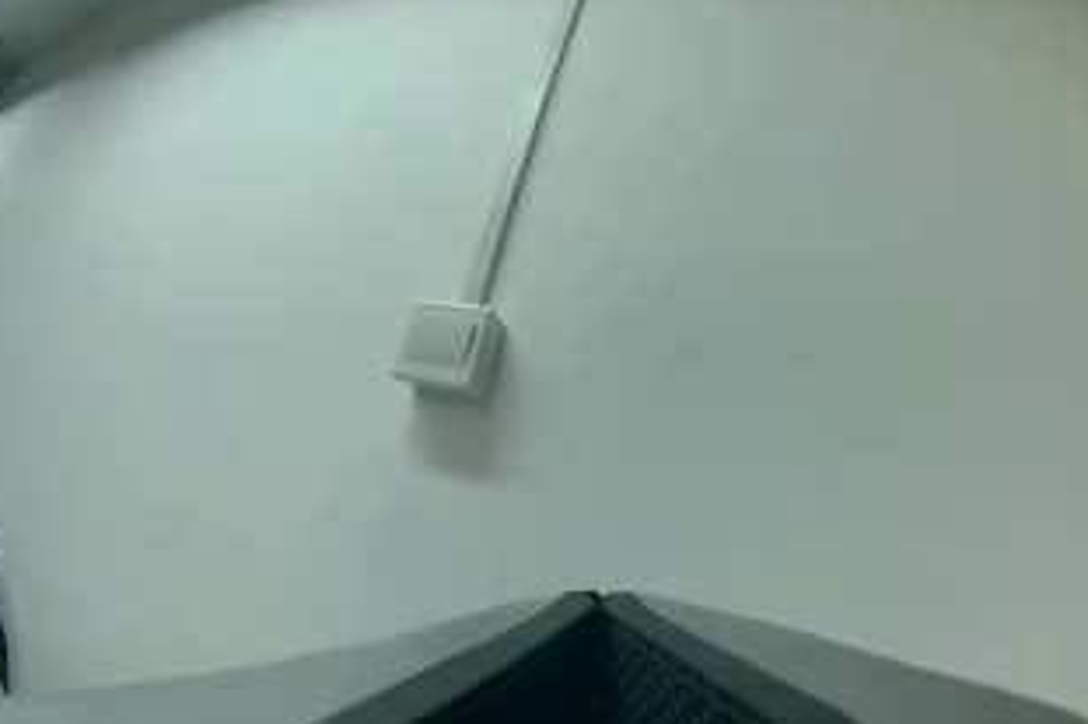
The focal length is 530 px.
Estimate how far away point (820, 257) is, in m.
0.506
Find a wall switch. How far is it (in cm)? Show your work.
Location: (453, 344)
Edge pixels: (437, 393), (464, 306)
Size in pixels = √((464 - 437)² + (393 - 306)²) = 91 px
True size ≈ 8.7 cm
Depth = focal length · true size / size in pixels = 530 · 8.7 / 91 = 50.7 cm
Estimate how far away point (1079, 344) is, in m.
0.423
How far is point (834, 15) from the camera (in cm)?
64.6
